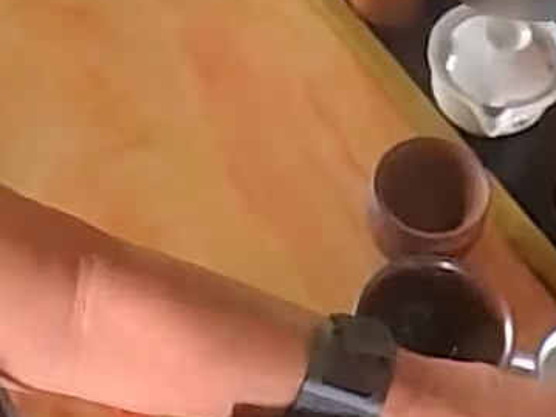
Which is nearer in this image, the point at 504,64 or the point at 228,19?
the point at 504,64

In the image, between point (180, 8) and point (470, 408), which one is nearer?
point (470, 408)

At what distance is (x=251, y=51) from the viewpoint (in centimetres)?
67.9

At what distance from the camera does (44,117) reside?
2.125 ft

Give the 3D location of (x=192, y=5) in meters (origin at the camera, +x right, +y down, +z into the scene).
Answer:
(-0.060, -0.142, 0.693)

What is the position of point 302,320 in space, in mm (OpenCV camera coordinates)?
(11, 49, 433)

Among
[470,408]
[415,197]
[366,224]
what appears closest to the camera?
[470,408]

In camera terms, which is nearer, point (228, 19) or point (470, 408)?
point (470, 408)

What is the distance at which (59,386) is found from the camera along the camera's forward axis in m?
0.415

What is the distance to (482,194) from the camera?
0.571m

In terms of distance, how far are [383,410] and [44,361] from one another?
0.475ft

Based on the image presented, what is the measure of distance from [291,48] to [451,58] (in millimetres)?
110

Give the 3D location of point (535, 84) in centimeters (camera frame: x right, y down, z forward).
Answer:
(15.8, -7.6, 61.7)

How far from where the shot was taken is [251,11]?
0.693 metres

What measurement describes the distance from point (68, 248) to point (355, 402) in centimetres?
13.8

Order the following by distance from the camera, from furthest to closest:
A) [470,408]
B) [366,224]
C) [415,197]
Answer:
[366,224]
[415,197]
[470,408]

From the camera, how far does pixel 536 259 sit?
639 mm

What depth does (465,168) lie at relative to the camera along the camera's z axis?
576mm

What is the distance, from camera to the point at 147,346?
0.411 metres

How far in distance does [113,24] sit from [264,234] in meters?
0.184

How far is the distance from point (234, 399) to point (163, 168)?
0.842 feet

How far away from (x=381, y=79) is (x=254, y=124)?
0.095 meters

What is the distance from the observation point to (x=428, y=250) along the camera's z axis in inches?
22.59
